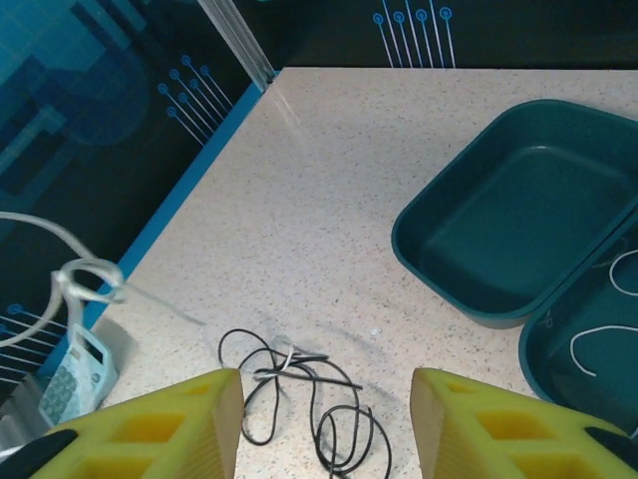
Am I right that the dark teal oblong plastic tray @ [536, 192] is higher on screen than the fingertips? Yes.
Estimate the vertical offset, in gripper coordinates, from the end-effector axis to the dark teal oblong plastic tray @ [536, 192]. 0.068 metres down.
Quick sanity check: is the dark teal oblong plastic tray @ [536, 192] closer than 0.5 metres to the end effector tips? Yes.
